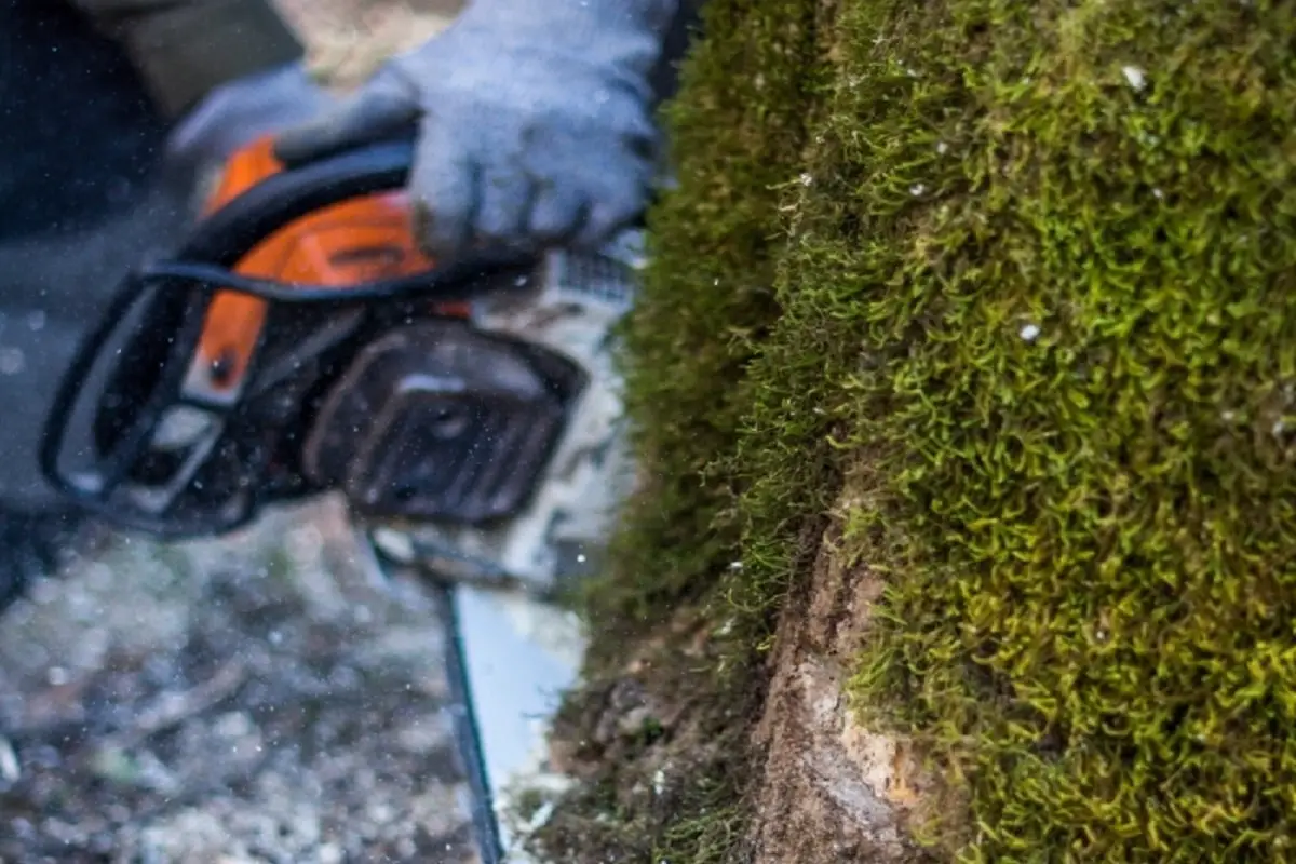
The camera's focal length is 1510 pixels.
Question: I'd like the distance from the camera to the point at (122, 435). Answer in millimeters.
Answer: 948 mm from the camera.

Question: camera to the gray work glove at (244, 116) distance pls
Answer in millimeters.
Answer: Its depth is about 933 mm.

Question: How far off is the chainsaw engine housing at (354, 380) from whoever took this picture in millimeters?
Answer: Around 941 mm.

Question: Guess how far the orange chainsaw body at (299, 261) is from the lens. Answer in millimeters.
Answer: Depth: 936 mm.

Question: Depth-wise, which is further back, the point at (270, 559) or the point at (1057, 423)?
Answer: Looks like the point at (270, 559).

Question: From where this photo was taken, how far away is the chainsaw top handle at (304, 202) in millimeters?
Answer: Depth: 929 mm.

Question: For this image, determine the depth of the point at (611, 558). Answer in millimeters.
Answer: Depth: 935 mm.

